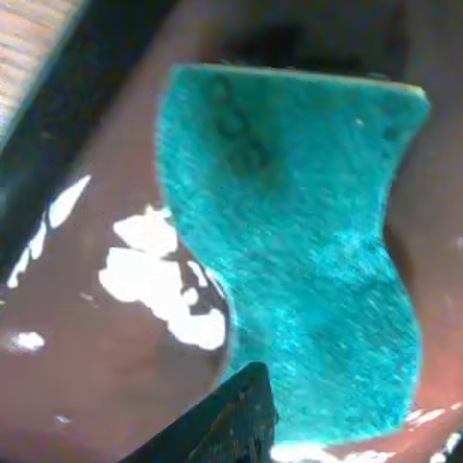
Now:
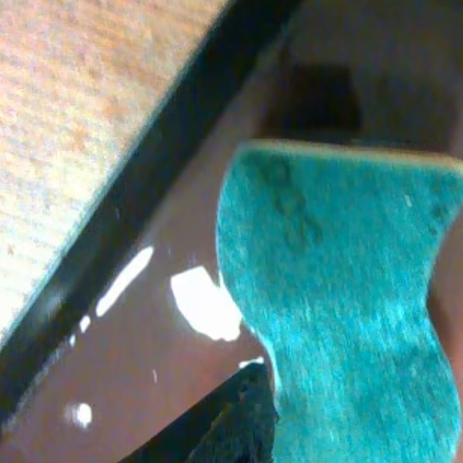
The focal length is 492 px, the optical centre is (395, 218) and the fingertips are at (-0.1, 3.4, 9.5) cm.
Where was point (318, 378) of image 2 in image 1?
[273, 309]
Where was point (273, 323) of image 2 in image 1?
[224, 255]
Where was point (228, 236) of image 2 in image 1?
[169, 162]
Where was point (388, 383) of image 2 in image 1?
[345, 314]
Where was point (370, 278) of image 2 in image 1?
[322, 204]
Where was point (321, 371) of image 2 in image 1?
[276, 302]
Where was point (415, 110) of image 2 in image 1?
[363, 34]
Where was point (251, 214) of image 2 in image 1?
[192, 137]
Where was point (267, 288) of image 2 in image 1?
[215, 218]
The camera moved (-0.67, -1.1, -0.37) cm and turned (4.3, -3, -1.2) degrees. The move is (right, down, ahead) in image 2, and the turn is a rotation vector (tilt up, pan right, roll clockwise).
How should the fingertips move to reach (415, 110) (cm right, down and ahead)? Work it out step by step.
In image 1: (363, 34)
Lens distortion: small
Corrected for the turn = (363, 34) rotated by (-4.3, 3, 1.2) degrees = (393, 75)
Shift in y = 75 - 110 = -35 px
Pixels from centre = 75 - 218 = -143 px
Depth = (focal length · move down - pixels from centre · move ahead) / shift = (492 · (-1.1) - (-143) · (-0.37)) / (-35) = (-541.2 - 52.91) / (-35) = -594.11 / (-35) = 17.0 cm
Right of the camera = (x - centre x) · depth / focal length = (415 - 395) · 17.0 / 492 = 0.7 cm
Down from the camera = (y - centre y) · depth / focal length = (110 - 218) · 17.0 / 492 = -3.7 cm
From the fingertips = (right, down, depth) - fingertips = (0.7, -3.7, 17.0) - (-0.1, 3.4, 9.5) = (0.8, -7.1, 7.5) cm
Would closing now pinch that exact spot? no
